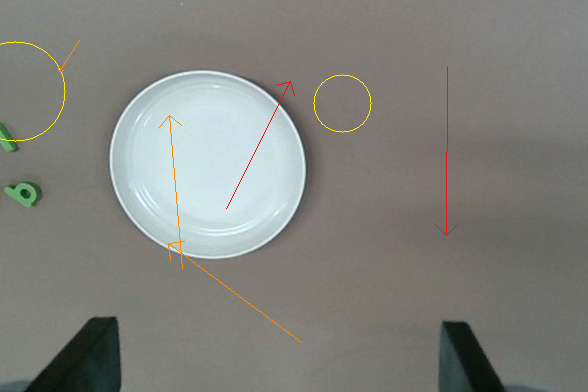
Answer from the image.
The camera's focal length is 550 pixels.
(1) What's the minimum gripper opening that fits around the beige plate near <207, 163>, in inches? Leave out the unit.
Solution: 7.9
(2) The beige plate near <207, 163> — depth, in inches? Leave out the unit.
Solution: 22.6
